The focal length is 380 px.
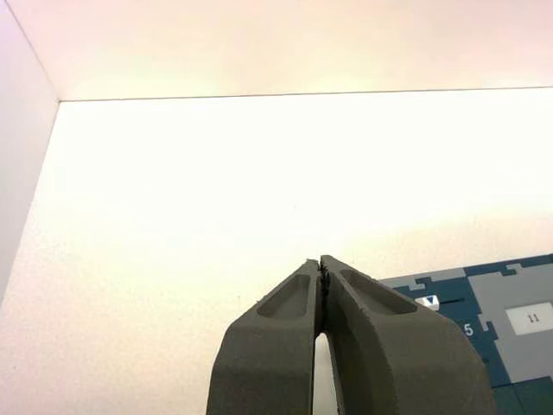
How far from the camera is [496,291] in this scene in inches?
14.05

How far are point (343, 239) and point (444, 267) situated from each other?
13.2 centimetres

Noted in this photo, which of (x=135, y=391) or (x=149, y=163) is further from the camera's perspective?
(x=149, y=163)

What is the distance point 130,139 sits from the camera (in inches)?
22.23

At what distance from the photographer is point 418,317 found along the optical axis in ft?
0.276

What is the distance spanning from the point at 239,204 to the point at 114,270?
0.173m

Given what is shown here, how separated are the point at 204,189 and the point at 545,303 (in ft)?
1.367

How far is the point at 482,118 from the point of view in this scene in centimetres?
59.5

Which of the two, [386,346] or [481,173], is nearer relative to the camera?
[386,346]

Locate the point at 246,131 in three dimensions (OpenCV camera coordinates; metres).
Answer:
(-0.045, -0.116, 0.576)

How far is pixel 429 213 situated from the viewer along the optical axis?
1.653 ft

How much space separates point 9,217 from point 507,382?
1.836ft

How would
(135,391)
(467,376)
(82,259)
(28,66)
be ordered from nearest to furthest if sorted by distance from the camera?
(467,376) → (135,391) → (82,259) → (28,66)

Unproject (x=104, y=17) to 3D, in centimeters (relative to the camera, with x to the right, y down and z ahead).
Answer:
(-22.4, -24.8, 49.6)

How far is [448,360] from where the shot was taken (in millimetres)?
69

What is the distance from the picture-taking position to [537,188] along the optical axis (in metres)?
0.526

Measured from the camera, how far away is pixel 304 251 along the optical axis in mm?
473

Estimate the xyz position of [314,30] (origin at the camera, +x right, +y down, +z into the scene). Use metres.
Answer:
(0.054, -0.248, 0.522)

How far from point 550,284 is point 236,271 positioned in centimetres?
33.9

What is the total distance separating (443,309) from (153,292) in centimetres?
31.7

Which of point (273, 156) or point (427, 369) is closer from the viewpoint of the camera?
point (427, 369)

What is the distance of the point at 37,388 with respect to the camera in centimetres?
38.9

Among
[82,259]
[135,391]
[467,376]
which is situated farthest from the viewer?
[82,259]
